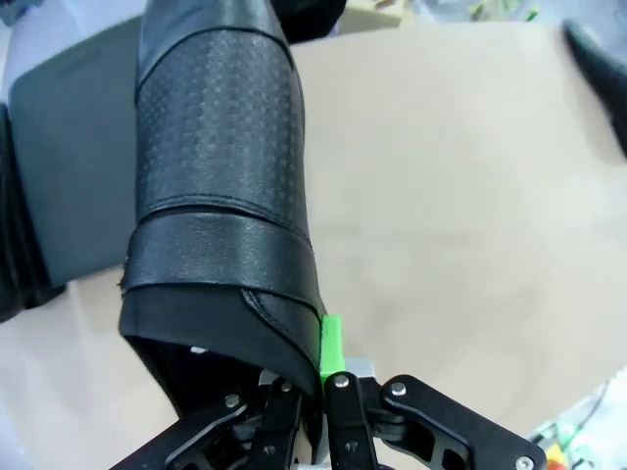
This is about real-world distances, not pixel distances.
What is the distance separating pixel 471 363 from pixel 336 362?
35.0cm

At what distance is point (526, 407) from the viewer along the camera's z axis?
15.25 inches

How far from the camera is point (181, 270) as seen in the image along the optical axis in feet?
0.295

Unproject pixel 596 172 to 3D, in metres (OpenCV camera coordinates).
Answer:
(0.436, -0.105, 0.423)

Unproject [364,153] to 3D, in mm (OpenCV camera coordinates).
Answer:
(58, -102, 406)

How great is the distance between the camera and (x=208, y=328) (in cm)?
8.8

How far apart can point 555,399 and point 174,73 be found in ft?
1.842

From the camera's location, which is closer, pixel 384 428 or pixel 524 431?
pixel 384 428

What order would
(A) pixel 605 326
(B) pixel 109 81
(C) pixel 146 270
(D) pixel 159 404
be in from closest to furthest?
(C) pixel 146 270
(B) pixel 109 81
(D) pixel 159 404
(A) pixel 605 326

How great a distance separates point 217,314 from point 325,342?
1.87 inches

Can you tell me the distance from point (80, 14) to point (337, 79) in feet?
6.476

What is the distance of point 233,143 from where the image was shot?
10.4 centimetres

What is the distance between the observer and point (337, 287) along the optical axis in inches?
15.40

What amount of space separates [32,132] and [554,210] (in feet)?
2.152

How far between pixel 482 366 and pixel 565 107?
1.346ft

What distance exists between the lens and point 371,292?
39.2cm

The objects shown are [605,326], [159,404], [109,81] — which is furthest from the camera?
[605,326]

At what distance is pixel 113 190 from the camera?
1.023 feet

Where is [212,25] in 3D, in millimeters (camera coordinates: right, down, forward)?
(-38, -79, 110)

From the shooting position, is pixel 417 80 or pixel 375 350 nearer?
pixel 375 350

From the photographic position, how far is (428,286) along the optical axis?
39.6cm

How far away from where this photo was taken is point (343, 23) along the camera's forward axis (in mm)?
1223

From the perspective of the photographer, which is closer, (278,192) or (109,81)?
(278,192)
